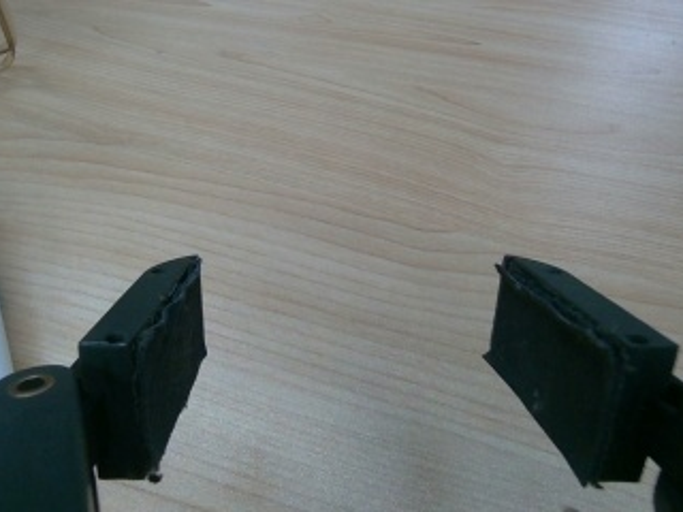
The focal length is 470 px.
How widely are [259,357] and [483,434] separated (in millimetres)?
72

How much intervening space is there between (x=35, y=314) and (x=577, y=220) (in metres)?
0.209

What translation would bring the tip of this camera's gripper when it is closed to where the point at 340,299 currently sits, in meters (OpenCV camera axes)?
(-0.001, 0.009, 0.053)

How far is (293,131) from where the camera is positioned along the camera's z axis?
22.2cm

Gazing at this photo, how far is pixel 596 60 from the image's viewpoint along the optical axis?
0.884 ft

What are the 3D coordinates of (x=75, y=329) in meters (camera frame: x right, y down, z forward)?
(-0.092, 0.025, 0.153)

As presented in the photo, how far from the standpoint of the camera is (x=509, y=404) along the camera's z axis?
0.145 meters

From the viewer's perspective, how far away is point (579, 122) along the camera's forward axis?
234 mm

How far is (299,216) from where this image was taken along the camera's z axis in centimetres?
18.9

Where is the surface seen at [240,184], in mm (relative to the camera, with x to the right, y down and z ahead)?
(-44, -31, 199)

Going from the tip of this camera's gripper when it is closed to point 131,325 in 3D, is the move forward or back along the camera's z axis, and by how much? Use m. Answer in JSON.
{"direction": "back", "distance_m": 0.045}

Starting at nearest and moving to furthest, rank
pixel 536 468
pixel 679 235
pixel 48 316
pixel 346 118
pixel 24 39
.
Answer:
pixel 536 468 < pixel 48 316 < pixel 679 235 < pixel 346 118 < pixel 24 39

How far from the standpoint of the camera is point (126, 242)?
177 millimetres

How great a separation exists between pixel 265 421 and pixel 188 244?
0.077m

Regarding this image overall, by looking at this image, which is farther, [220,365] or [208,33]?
[208,33]

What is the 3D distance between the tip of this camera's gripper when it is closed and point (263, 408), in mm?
55

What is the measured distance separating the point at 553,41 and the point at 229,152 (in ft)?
0.675

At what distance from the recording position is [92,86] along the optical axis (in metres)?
0.240

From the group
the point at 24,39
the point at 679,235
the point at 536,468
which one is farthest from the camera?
the point at 24,39

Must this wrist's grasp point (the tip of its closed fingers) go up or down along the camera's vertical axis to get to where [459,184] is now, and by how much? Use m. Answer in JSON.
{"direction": "up", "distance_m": 0.037}

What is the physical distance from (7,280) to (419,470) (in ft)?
0.519

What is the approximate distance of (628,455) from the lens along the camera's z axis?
72 millimetres

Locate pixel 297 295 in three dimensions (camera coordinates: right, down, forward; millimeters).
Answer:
(-16, 14, 166)

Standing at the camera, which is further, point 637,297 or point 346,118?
point 346,118

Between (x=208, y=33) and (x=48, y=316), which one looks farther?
(x=208, y=33)

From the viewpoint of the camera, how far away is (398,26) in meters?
0.288

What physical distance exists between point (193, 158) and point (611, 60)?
9.35 inches
